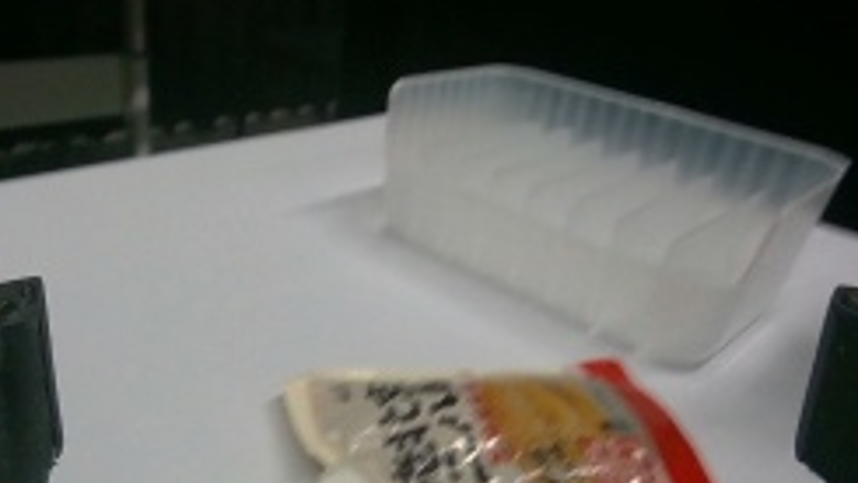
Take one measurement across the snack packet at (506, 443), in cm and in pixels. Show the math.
Actual size ≈ 15.3 cm
Endpoints: (313, 456), (680, 432)
Size in the image = √((680 − 313)² + (456 − 432)²) = 368 px
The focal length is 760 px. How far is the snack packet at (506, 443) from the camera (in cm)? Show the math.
Depth = focal length × actual size / size in the image = 760 × 15.3 / 368 = 31.6 cm
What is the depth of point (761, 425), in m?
0.346
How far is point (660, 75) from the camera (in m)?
1.215
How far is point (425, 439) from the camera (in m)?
0.291
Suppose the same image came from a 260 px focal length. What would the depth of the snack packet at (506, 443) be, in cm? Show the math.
Depth = focal length × actual size / size in the image = 260 × 15.3 / 368 = 10.8 cm
